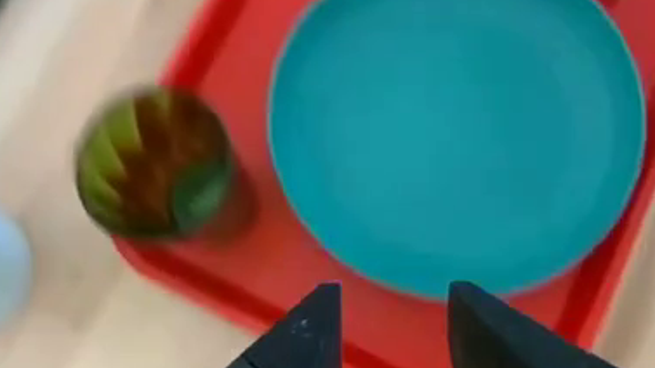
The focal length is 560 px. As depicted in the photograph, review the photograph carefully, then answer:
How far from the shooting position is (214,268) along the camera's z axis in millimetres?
412

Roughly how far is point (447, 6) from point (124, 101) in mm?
243

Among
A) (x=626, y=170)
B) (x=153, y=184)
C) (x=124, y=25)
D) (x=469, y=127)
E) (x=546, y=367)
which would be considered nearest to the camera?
(x=546, y=367)

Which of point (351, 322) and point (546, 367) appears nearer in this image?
point (546, 367)

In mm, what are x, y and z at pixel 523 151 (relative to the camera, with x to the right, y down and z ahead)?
(139, -23, 394)

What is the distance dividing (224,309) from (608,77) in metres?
0.312

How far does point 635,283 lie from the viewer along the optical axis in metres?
0.379

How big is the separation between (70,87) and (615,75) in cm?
40.8

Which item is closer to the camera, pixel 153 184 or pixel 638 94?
pixel 153 184

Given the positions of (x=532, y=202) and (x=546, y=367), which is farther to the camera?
(x=532, y=202)

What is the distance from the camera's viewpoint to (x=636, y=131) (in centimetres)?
36.6

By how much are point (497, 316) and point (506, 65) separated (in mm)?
362

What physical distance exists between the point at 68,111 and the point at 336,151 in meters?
0.219

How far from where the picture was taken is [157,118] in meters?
0.326

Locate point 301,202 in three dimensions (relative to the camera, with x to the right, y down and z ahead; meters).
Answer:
(-0.017, 0.013, 0.382)

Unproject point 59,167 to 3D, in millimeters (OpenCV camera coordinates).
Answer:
(-207, -12, 441)

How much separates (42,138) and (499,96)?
0.352 m

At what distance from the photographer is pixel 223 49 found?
1.473 ft

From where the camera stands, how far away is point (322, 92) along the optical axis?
406 millimetres

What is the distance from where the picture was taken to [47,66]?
18.16 inches

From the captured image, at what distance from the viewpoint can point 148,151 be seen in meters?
0.325

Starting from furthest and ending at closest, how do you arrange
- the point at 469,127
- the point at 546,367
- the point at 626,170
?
the point at 469,127
the point at 626,170
the point at 546,367

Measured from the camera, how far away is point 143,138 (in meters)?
0.325
